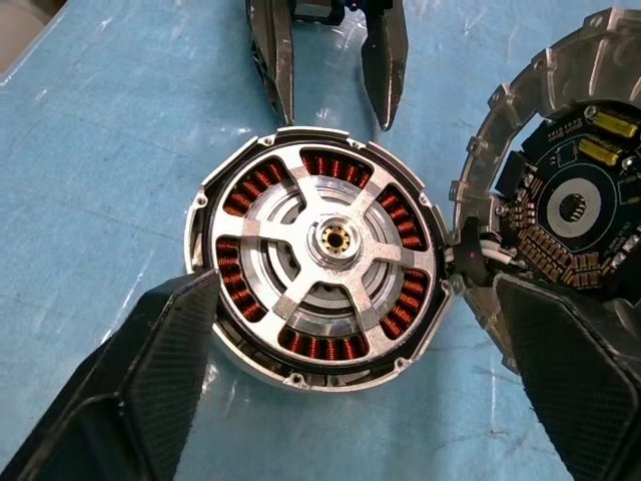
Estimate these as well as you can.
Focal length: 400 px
closer to camera: the surface at column 433, row 29 or the surface at column 612, row 162? Answer: the surface at column 612, row 162
Find the distance between the surface at column 473, row 224 and the camera. No need to be exact. Answer: 13cm
How far is the surface at column 627, row 135 from me, looking through this camera? No need to be exact. Answer: 10cm
Is the camera closer to the surface at column 299, row 193 than to the surface at column 192, row 47? Answer: yes
Give the depth of the surface at column 152, row 324 relative to the camera. No need to be exact. Answer: 7cm
how far away is the surface at column 473, row 224 from the surface at column 433, row 29
No need to be exact. Answer: 18cm
